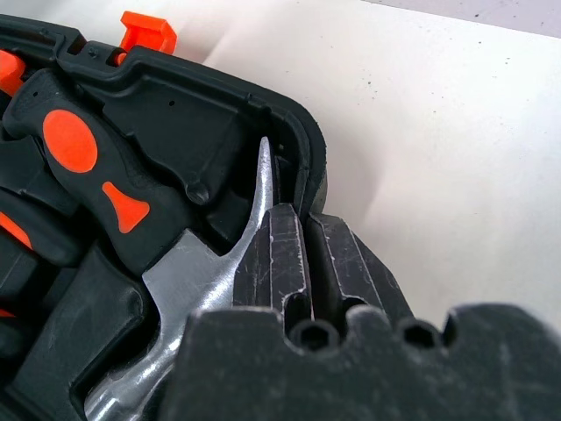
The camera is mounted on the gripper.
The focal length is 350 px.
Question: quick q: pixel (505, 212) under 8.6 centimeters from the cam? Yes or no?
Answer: No.

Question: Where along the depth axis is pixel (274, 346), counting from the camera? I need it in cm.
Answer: 5.1

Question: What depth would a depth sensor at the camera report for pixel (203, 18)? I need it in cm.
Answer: 19.9

